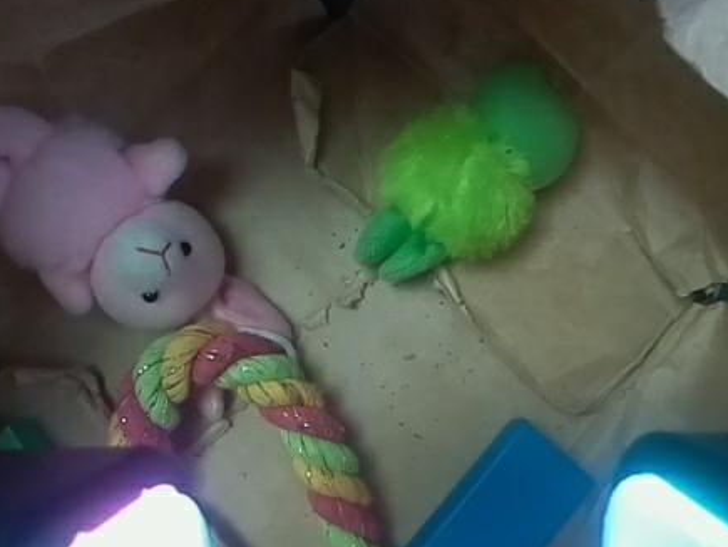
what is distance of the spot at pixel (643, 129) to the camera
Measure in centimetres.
roughly 17 cm
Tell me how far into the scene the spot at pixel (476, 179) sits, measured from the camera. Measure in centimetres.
roughly 16 cm
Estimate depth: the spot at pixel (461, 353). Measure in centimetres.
roughly 19 cm
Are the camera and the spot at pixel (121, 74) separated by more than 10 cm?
yes
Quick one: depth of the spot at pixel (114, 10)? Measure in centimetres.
roughly 13 cm
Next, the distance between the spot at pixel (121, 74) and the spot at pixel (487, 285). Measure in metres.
roughly 0.13 m
